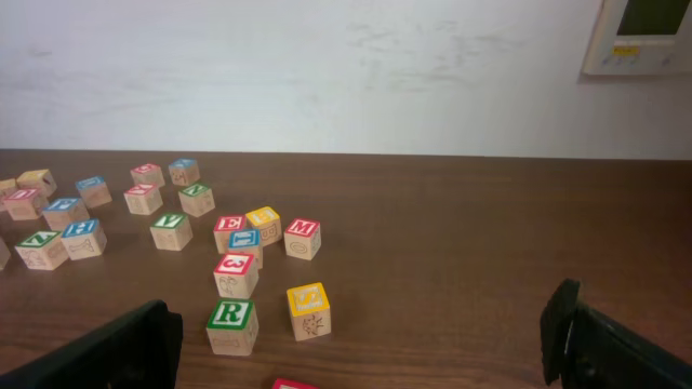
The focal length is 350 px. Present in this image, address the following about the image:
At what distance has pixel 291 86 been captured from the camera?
1.896 ft

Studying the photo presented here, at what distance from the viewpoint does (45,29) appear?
56.1cm

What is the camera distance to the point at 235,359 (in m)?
0.276

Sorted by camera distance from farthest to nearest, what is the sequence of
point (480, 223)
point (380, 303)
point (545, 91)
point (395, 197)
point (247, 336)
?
1. point (545, 91)
2. point (395, 197)
3. point (480, 223)
4. point (380, 303)
5. point (247, 336)

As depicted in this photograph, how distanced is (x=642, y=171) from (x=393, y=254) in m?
0.465

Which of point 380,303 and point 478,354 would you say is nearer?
point 478,354

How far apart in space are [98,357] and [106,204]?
1.668 feet

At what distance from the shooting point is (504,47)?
523 millimetres

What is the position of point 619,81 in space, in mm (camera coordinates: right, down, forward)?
(424, -172, 533)

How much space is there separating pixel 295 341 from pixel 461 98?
455mm

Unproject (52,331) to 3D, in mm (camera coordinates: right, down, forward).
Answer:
(-252, 119, 301)

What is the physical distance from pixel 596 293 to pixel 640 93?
39.5cm

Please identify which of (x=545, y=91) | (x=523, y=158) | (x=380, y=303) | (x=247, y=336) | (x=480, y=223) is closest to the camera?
(x=247, y=336)

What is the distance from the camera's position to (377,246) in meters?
0.396

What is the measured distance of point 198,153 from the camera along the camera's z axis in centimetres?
63.8

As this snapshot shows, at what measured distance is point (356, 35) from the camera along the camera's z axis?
0.532 metres

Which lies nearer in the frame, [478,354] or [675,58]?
[478,354]

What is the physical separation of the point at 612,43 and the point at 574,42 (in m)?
0.047

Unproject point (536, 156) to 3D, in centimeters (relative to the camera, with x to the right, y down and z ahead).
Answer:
(33.6, -6.5, 60.5)

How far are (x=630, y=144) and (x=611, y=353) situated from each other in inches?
26.69

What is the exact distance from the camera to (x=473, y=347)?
0.281m

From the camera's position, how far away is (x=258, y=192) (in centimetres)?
50.9
